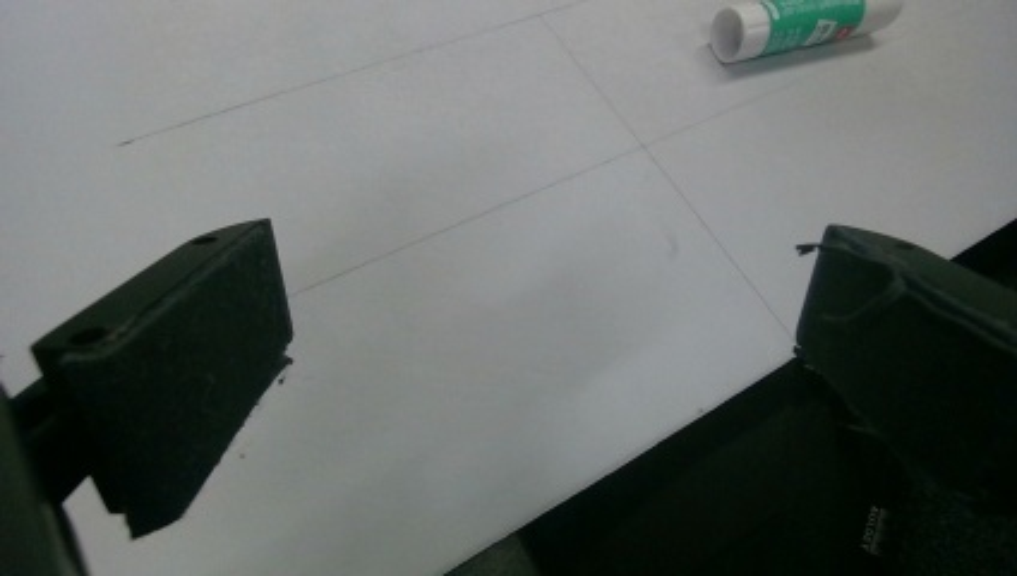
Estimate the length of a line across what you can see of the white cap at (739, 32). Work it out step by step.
Actual span ≈ 2.6 cm
Opposite edges: (711, 32), (768, 32)
Span in the image = 768 - 711 = 57 px
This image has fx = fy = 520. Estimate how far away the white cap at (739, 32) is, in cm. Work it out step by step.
Depth = focal length × actual span / span in the image = 520 × 2.6 / 57 = 23.7 cm
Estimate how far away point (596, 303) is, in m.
0.199
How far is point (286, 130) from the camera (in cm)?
21.8
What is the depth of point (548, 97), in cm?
24.1
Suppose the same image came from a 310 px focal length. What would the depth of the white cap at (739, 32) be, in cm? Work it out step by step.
Depth = focal length × actual span / span in the image = 310 × 2.6 / 57 = 14.1 cm
